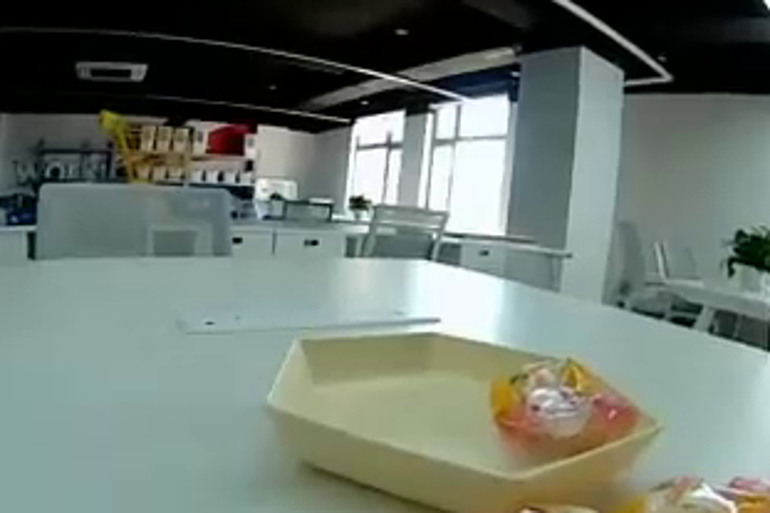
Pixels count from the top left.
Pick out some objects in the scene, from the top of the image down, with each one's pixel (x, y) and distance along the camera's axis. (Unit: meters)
white office chair: [73, 219], 0.901 m
white office chair: [394, 231], 2.906 m
orange candy package: [550, 407], 0.269 m

